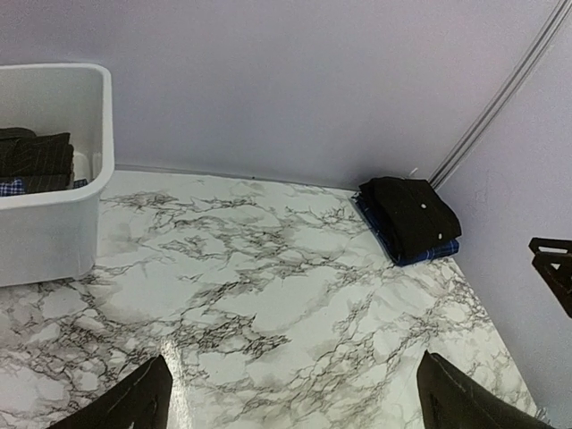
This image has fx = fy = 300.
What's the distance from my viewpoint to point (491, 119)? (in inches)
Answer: 26.7 inches
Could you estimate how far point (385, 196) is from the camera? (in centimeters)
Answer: 61.5 centimeters
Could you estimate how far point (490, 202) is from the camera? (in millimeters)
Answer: 697 millimeters
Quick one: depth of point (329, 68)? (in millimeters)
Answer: 469 millimeters
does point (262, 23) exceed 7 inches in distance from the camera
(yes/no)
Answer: yes
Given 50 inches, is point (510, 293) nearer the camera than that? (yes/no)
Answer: yes
